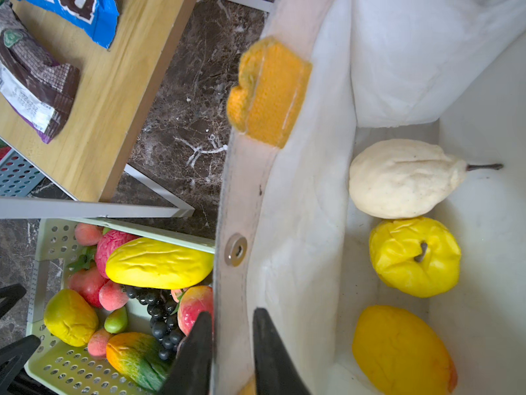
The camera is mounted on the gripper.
The distance separating the yellow fruit @ (72, 321) and the mango-coloured fruit @ (148, 264) is roughly 0.153 m.
At its longest, the yellow fruit @ (72, 321) measures roughly 0.078 m.
